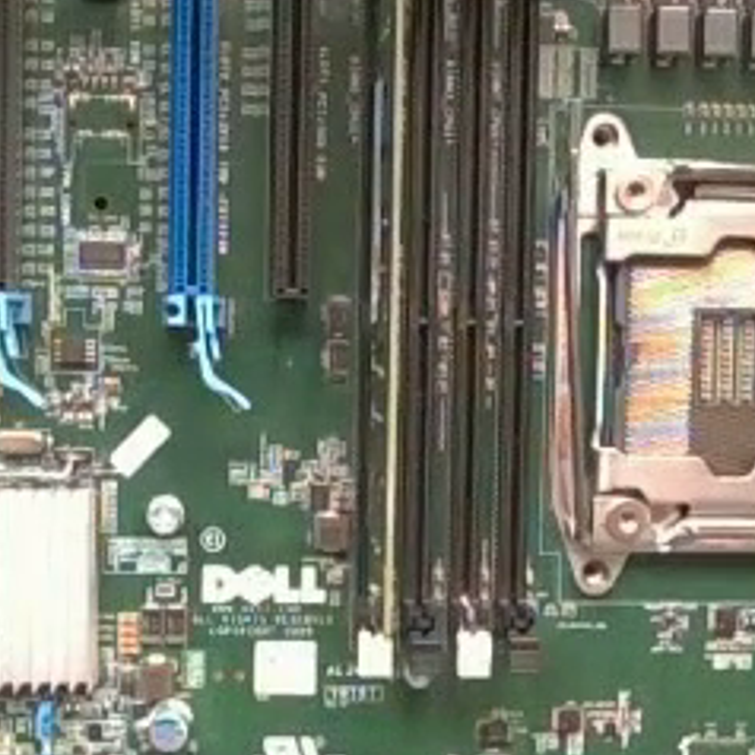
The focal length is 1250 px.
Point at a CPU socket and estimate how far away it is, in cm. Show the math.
Pixel: (721, 293)
Edge pixels: (726, 166), (726, 553)
Span in the image = 553 - 166 = 387 px
True span: about 8.3 cm
Distance from the camera = focal length * true span / span in the image = 1250 * 8.3 / 387 = 26.8 cm
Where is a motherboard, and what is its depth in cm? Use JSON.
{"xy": [420, 363], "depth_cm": 26.5}
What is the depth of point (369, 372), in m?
0.266
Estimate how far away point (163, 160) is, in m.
0.263
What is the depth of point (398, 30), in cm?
23.8
